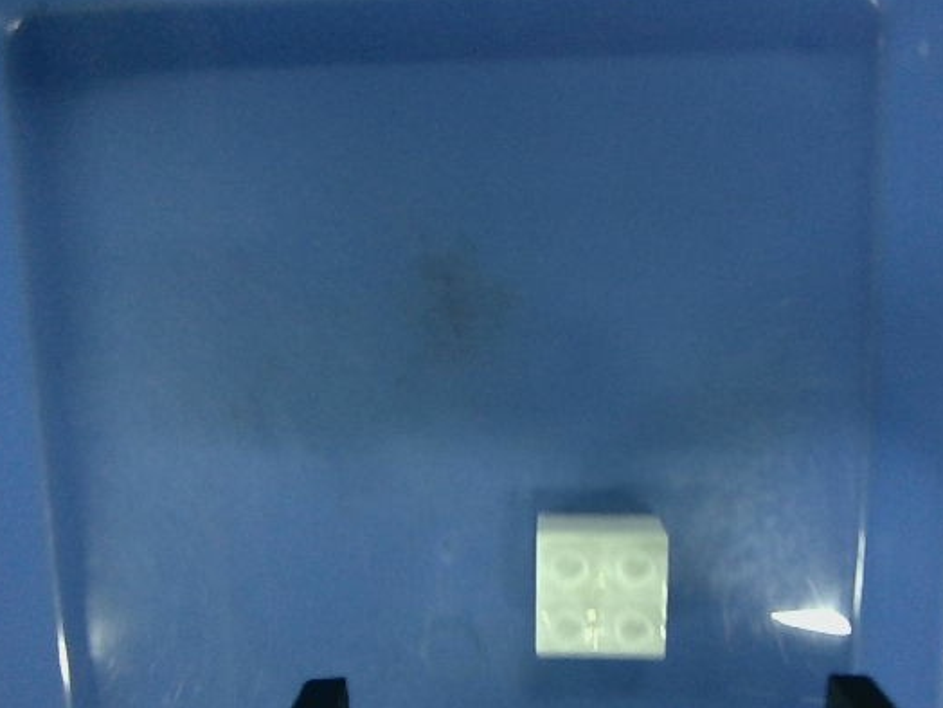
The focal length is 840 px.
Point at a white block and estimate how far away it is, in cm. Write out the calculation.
Position in the image: (603, 564)
Edge pixels: (600, 655), (602, 515)
Size in pixels = √((602 - 600)² + (655 - 515)²) = 140 px
Physical size ≈ 3.4 cm
Distance = focal length × physical size / size in pixels = 840 × 3.4 / 140 = 20.4 cm
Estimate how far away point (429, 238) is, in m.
0.195
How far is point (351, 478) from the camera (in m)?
0.208
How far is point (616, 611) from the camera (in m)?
0.197
